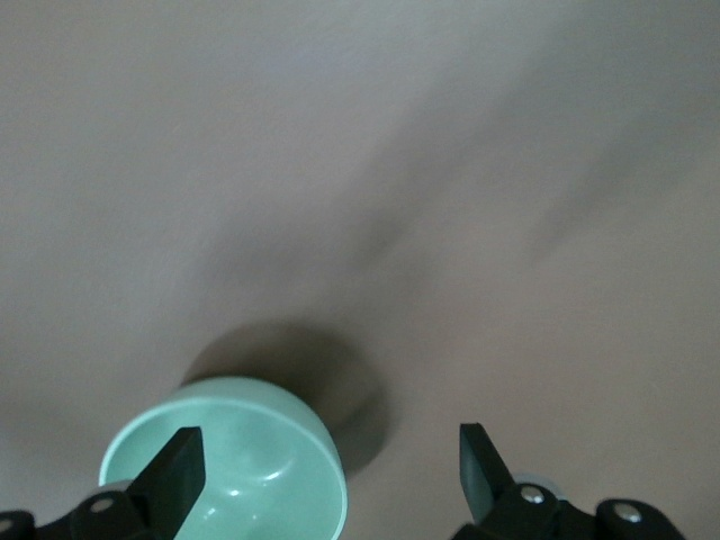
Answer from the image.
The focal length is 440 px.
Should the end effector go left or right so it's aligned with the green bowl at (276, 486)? left
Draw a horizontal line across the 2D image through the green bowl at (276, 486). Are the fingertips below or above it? above
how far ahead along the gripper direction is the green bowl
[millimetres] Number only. 99
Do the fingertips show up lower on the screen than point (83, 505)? no
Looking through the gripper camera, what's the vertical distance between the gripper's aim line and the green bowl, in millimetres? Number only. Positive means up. -87
